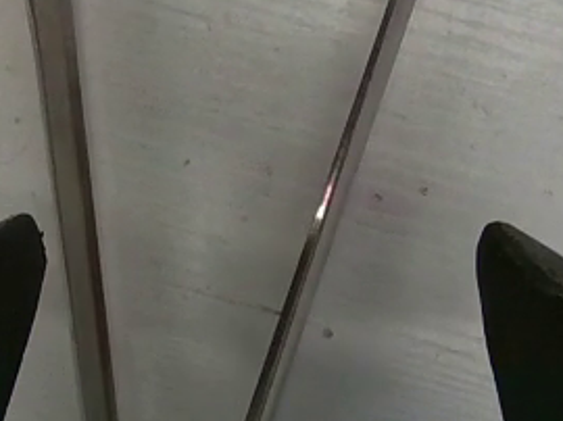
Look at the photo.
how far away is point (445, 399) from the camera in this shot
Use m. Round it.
Looks like 0.20 metres.

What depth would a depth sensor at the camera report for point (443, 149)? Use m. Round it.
The camera is 0.19 metres from point (443, 149).

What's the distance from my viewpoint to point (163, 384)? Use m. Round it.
0.20 metres or so.

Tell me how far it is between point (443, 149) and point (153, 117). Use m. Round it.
Approximately 0.07 metres.

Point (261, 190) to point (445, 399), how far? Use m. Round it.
About 0.07 metres, straight-line.

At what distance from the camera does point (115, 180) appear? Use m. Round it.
Around 0.19 metres.

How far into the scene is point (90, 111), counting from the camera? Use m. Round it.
It's roughly 0.19 metres from the lens.

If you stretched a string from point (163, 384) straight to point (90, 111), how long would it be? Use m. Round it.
Estimated: 0.07 metres.

